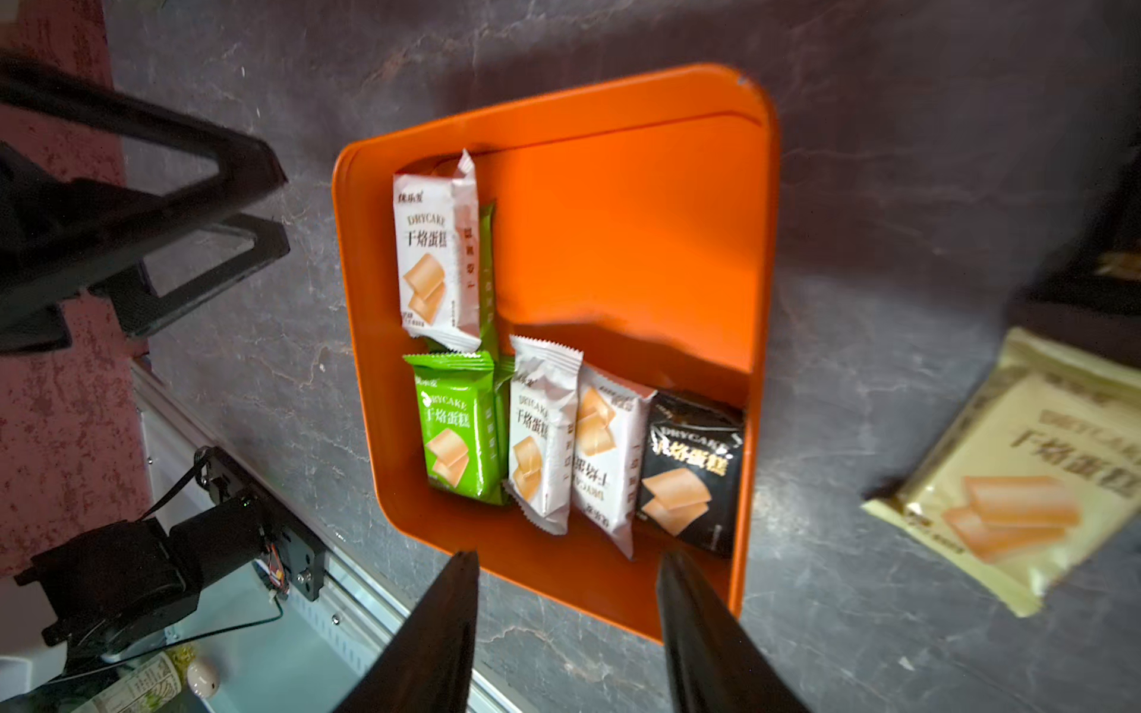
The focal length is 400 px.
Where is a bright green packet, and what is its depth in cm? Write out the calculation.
Location: (453, 377)
Endpoints: (448, 353), (462, 494)
Size in the image = sqrt((462 - 448)^2 + (494 - 353)^2) = 142 px
Real size: about 7.6 cm
Depth = focal length * real size / size in the image = 400 * 7.6 / 142 = 21.4 cm
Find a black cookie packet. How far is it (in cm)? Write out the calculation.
Location: (695, 429)
Endpoints: (683, 540), (700, 397)
Size in the image = sqrt((700 - 683)^2 + (540 - 397)^2) = 144 px
Real size: about 6.6 cm
Depth = focal length * real size / size in the image = 400 * 6.6 / 144 = 18.3 cm
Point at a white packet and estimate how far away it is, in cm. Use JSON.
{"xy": [434, 204], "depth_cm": 19.7}
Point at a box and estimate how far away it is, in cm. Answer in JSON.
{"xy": [627, 172], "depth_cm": 18.0}
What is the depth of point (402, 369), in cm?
23.0
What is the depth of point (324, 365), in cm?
33.1
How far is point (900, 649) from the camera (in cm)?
16.8
